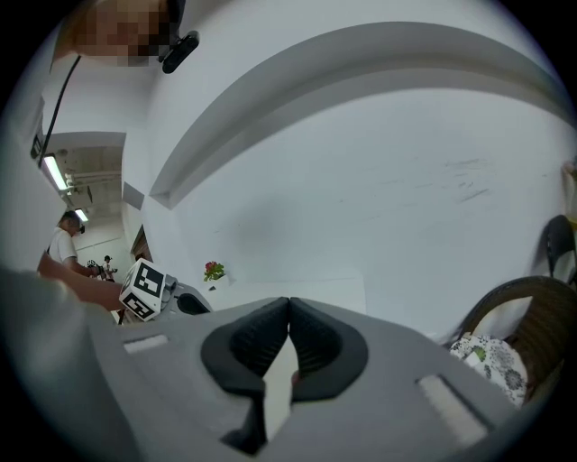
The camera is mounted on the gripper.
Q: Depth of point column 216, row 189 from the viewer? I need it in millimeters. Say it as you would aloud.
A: six hundred twenty-four millimetres
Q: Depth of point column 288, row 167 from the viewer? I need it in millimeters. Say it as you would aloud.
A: four hundred fifty-five millimetres
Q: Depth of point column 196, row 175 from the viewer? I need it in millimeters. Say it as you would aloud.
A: six hundred eighty-six millimetres
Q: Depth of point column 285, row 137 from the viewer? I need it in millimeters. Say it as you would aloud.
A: four hundred thirty-six millimetres
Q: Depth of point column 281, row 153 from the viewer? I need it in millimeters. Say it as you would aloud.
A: four hundred fifty-four millimetres
